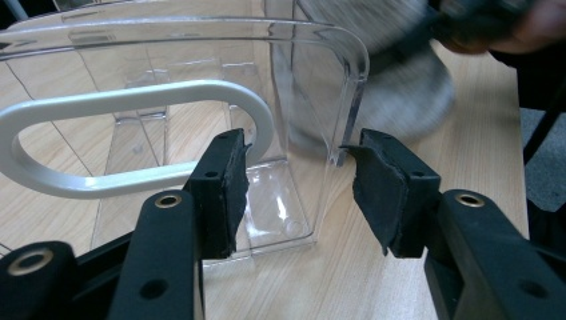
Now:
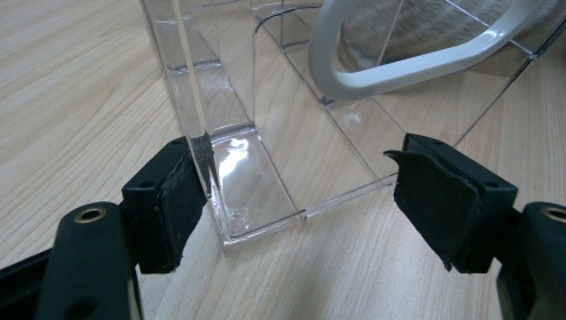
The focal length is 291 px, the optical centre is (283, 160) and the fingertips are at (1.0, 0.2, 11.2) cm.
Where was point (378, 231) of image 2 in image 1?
[272, 282]
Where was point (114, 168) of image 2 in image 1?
[42, 230]
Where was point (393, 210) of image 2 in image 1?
[289, 262]
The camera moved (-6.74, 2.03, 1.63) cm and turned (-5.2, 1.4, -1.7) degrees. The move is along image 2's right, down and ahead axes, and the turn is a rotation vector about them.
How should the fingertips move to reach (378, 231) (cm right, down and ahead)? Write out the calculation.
In image 1: (272, 282)
Lens distortion: small
With the camera's turn undone = (272, 282) rotated by (5.2, -1.4, 1.7) degrees = (262, 252)
Shift in x = 262 − 378 = -116 px
Pixels from centre = 262 − 283 = -21 px
Depth = (focal length × move right − pixels from centre × move ahead) ÷ shift = (291 × (-6.74) − (-21) × 1.63) ÷ (-116) = (-1961.34 − (-34.23)) ÷ (-116) = -1927.11 ÷ (-116) = 16.6 cm
Right of the camera = (x − centre x) × depth ÷ focal length = (378 − 283) × 16.6 ÷ 291 = 5.4 cm
Down from the camera = (y − centre y) × depth ÷ focal length = (231 − 160) × 16.6 ÷ 291 = 4.1 cm
From the fingertips = (right, down, depth) − fingertips = (5.4, 4.1, 16.6) − (1.0, 0.2, 11.2) = (4.4, 3.9, 5.4) cm
Between the fingers? no
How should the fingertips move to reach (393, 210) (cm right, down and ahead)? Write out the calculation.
In image 1: (289, 262)
Lens distortion: small
With the camera's turn undone = (289, 262) rotated by (5.2, -1.4, 1.7) degrees = (279, 233)
Shift in x = 279 − 393 = -114 px
Pixels from centre = 279 − 283 = -4 px
Depth = (focal length × move right − pixels from centre × move ahead) ÷ shift = (291 × (-6.74) − (-4) × 1.63) ÷ (-114) = (-1961.34 − (-6.52)) ÷ (-114) = -1954.82 ÷ (-114) = 17.1 cm
Right of the camera = (x − centre x) × depth ÷ focal length = (393 − 283) × 17.1 ÷ 291 = 6.5 cm
Down from the camera = (y − centre y) × depth ÷ focal length = (210 − 160) × 17.1 ÷ 291 = 2.9 cm
From the fingertips = (right, down, depth) − fingertips = (6.5, 2.9, 17.1) − (1.0, 0.2, 11.2) = (5.5, 2.7, 5.9) cm
Between the fingers? no
